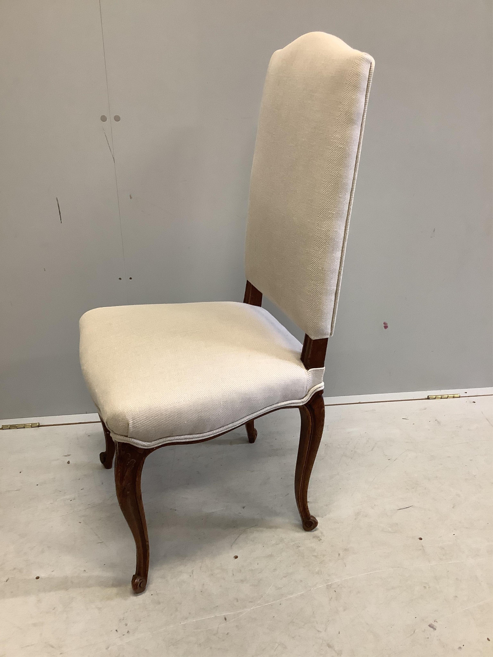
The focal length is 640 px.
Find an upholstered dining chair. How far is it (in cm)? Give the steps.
Location: (281, 265)
Opposite edges: (135, 592), (360, 56)
Size in the image = sqrt((360 - 135)^2 + (592 - 56)^2) = 581 px
Physical size ≈ 126.9 cm
Distance from the camera = focal length * physical size / size in the image = 640 * 126.9 / 581 = 139.8 cm
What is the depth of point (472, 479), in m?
1.842
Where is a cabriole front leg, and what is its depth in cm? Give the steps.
Location: (133, 505)
Opposite edges: (126, 443), (143, 589)
Size in the image = sqrt((143 - 126)^2 + (589 - 443)^2) = 147 px
Physical size ≈ 31.2 cm
Distance from the camera = focal length * physical size / size in the image = 640 * 31.2 / 147 = 135.8 cm
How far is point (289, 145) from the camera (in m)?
1.441
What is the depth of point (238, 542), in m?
1.603
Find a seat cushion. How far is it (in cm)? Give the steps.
Location: (190, 368)
Opposite edges: (83, 370), (322, 368)
Size in the image = sqrt((322 - 83)^2 + (370 - 368)^2) = 239 px
Physical size ≈ 52.0 cm
Distance from the camera = focal length * physical size / size in the image = 640 * 52.0 / 239 = 139.2 cm
